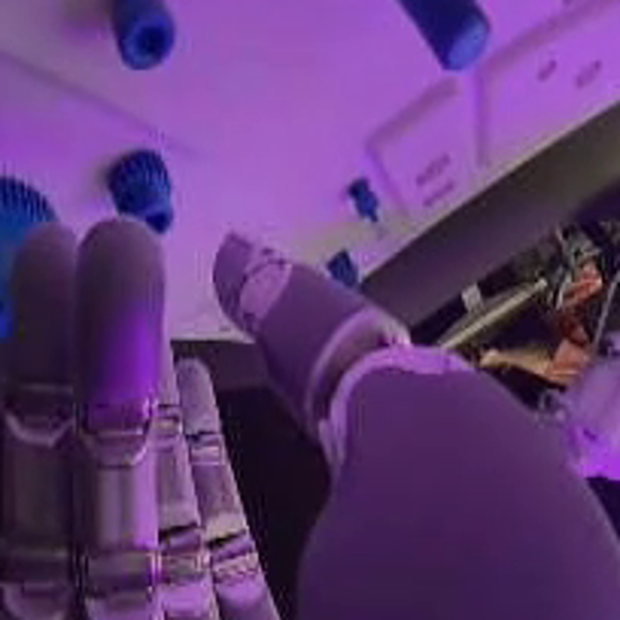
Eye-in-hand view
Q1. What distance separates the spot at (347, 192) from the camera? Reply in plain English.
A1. The distance between the camera and the spot at (347, 192) comes out to 241 mm.

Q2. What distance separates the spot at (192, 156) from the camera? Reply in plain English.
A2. The distance between the camera and the spot at (192, 156) comes out to 154 mm.

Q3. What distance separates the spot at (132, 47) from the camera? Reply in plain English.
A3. The distance between the camera and the spot at (132, 47) comes out to 82 mm.

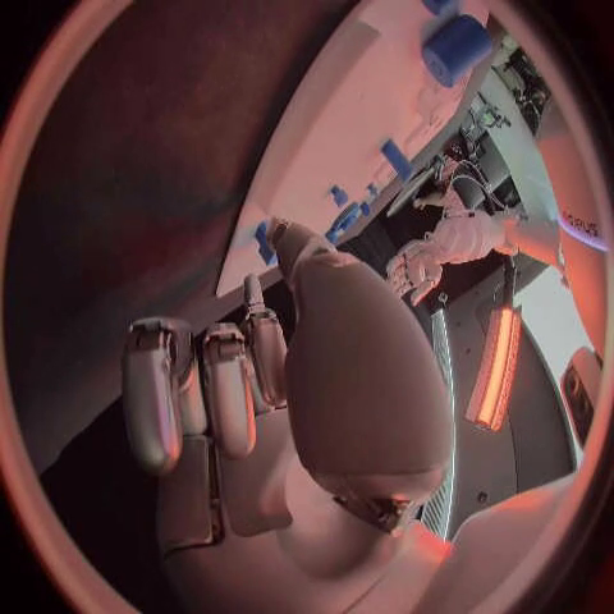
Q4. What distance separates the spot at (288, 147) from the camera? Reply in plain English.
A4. The distance between the camera and the spot at (288, 147) comes out to 78 mm.

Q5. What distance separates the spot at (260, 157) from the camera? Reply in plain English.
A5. The distance between the camera and the spot at (260, 157) comes out to 86 mm.

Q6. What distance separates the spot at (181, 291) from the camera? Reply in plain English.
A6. The distance between the camera and the spot at (181, 291) comes out to 123 mm.

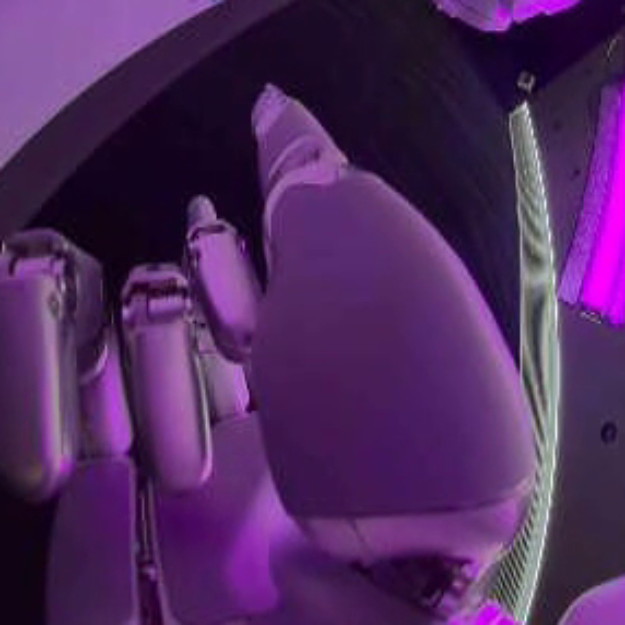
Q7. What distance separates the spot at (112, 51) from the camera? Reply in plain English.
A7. The distance between the camera and the spot at (112, 51) comes out to 164 mm.

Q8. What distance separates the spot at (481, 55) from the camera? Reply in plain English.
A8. The distance between the camera and the spot at (481, 55) comes out to 1958 mm.

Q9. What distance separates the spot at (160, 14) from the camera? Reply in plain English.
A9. The distance between the camera and the spot at (160, 14) comes out to 182 mm.

